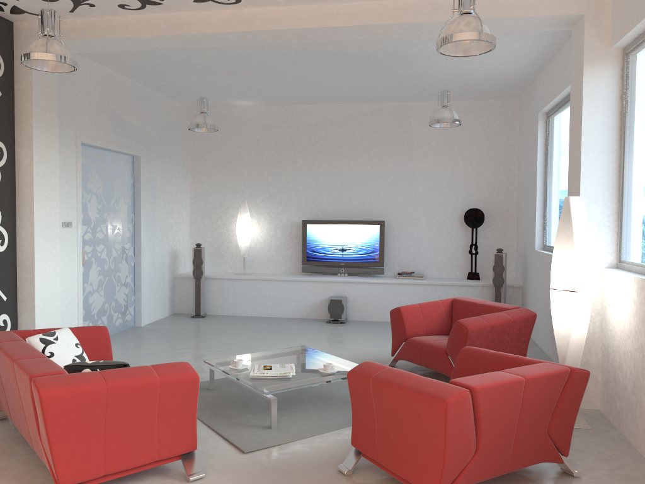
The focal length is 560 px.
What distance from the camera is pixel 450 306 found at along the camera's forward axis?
6.10 metres

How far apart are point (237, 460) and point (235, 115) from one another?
7018mm

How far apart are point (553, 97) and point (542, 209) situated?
1.54 meters

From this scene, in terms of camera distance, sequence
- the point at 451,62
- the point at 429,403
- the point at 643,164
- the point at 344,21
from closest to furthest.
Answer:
1. the point at 429,403
2. the point at 643,164
3. the point at 344,21
4. the point at 451,62

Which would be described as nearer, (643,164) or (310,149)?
(643,164)

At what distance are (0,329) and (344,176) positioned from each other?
559 centimetres

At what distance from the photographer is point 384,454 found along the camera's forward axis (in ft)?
10.8

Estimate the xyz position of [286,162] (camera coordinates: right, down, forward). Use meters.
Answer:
(-0.62, -1.34, 9.49)

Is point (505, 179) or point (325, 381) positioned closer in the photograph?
point (325, 381)

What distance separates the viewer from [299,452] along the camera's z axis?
3795mm

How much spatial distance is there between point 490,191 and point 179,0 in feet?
19.0

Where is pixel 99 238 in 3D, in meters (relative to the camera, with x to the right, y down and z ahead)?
(-2.88, -0.04, 7.21)

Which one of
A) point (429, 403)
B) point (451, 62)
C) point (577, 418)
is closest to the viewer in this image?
point (429, 403)

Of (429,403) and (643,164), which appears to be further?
(643,164)

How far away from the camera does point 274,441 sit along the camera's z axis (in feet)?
13.0

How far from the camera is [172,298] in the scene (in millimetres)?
9193

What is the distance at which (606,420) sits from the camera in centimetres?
447

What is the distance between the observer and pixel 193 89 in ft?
27.4

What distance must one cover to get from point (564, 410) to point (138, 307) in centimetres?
634

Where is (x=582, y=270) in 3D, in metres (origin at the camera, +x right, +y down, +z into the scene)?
(1.98, 0.21, 4.26)

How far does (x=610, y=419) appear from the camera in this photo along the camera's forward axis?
4.44 metres

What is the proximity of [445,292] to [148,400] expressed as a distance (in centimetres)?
602

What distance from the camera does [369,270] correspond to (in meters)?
9.07
